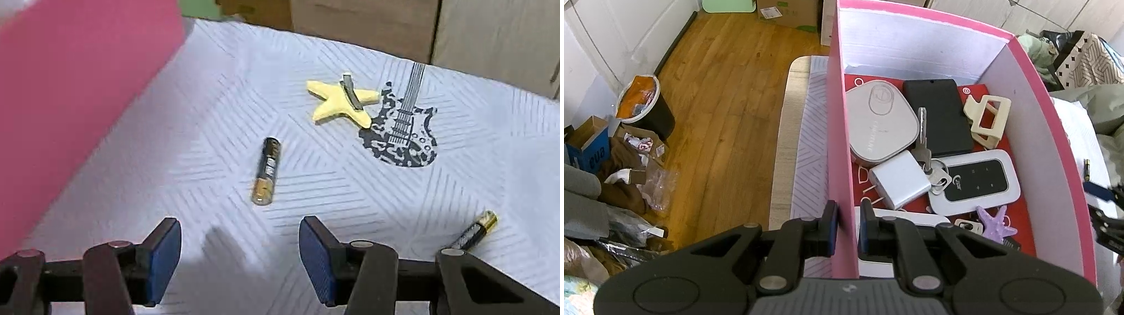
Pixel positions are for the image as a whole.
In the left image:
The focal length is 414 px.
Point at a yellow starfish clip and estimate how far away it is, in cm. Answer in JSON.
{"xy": [341, 100], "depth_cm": 25.8}
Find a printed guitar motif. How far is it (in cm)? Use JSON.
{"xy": [402, 122], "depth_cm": 25.1}
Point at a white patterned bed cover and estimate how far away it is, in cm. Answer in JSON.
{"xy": [493, 150], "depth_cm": 22.4}
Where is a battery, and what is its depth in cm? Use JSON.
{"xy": [266, 170], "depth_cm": 22.9}
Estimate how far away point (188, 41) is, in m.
0.339
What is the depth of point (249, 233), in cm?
20.6
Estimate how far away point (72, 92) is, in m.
0.234
